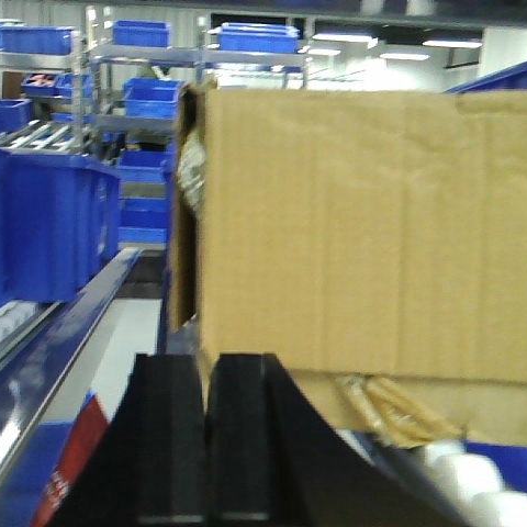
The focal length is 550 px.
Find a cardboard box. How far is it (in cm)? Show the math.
Pixel: (370, 231)
Opposite edges: (361, 430), (366, 93)
Apparent size = sqrt((366 - 361)^2 + (430 - 93)^2) = 337 px
Actual size: about 19.2 cm
Depth = focal length * actual size / apparent size = 550 * 19.2 / 337 = 31.3 cm
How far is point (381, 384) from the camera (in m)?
0.311
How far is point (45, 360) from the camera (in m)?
0.349
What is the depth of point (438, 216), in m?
0.302
